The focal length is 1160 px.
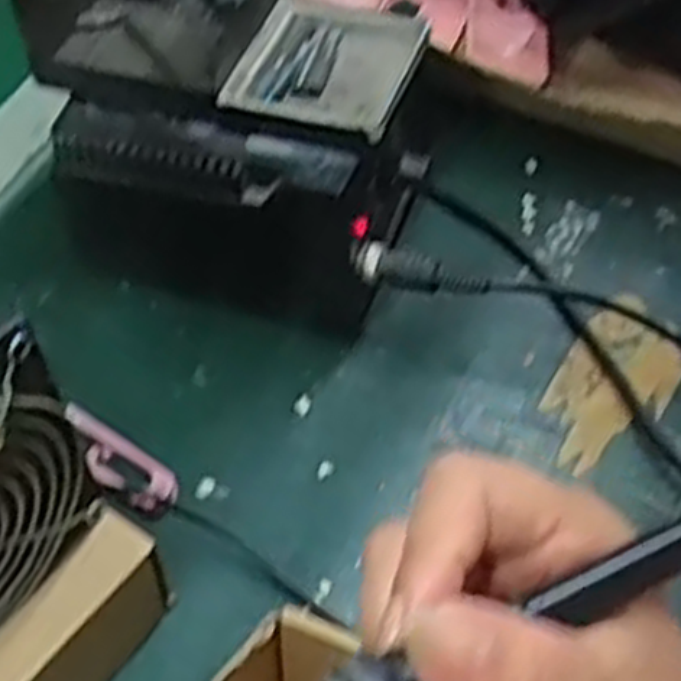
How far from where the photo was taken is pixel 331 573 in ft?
1.547

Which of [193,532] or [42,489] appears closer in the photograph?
[42,489]

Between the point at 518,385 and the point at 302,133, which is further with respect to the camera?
the point at 518,385

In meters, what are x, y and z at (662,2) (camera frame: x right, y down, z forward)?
(0.159, -0.165, 0.605)

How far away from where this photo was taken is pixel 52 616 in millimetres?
412

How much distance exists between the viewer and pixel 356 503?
493mm

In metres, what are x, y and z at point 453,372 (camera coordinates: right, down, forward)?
(0.053, 0.016, 0.547)

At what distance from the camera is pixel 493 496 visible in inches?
10.75

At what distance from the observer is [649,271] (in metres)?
0.568

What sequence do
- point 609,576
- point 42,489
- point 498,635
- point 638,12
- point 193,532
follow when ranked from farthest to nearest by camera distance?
point 638,12 > point 193,532 > point 42,489 > point 609,576 > point 498,635

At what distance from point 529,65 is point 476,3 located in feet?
0.151

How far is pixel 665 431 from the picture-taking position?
0.508 meters

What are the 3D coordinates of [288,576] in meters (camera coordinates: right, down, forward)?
(-0.021, 0.097, 0.470)

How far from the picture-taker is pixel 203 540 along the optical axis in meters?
0.469

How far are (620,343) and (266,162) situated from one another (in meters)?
0.181

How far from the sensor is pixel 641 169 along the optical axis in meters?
0.608

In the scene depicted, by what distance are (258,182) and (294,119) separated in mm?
31

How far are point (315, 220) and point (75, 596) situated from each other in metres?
0.198

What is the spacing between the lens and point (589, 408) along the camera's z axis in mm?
516

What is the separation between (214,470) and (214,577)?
0.054m

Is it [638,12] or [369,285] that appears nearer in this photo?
[369,285]

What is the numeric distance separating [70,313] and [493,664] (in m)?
0.367

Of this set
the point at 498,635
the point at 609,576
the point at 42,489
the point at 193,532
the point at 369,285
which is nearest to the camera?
the point at 498,635
